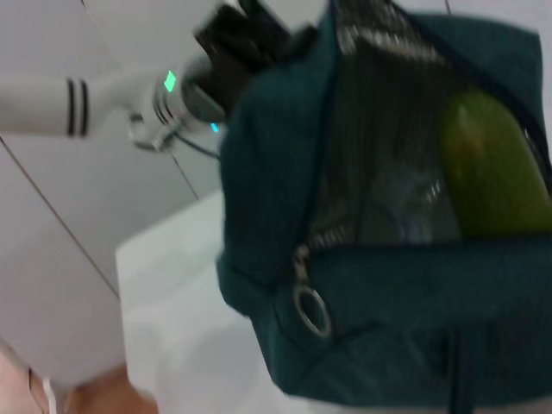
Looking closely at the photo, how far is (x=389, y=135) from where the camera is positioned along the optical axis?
0.871 ft

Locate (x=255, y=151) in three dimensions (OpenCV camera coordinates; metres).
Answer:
(-0.014, -0.030, 0.273)

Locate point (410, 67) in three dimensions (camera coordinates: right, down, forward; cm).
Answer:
(6.4, -7.1, 26.2)

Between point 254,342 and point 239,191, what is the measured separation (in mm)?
247

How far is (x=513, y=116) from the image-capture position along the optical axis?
252 mm

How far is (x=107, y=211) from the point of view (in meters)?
1.638

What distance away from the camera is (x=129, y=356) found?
0.555 meters

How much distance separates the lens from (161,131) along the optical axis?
18.69 inches

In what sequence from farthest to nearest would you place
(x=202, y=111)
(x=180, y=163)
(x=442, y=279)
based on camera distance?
1. (x=180, y=163)
2. (x=202, y=111)
3. (x=442, y=279)

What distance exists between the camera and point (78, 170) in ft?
5.144

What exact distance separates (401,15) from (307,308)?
16.0 centimetres

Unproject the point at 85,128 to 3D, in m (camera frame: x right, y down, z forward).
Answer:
(-0.185, -0.076, 0.497)

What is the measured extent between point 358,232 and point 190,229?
1.786ft

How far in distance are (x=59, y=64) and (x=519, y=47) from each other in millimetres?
1453

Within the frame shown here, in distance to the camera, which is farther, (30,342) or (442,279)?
(30,342)

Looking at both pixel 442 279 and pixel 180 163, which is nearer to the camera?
pixel 442 279

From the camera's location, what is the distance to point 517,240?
241 mm

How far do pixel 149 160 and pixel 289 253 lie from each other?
1391 mm

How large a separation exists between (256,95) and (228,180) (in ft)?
0.163

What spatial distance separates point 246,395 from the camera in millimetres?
439

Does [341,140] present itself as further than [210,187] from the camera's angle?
No

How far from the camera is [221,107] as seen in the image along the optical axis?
1.316ft

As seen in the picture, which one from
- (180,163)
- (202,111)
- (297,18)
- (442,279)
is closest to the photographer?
(442,279)
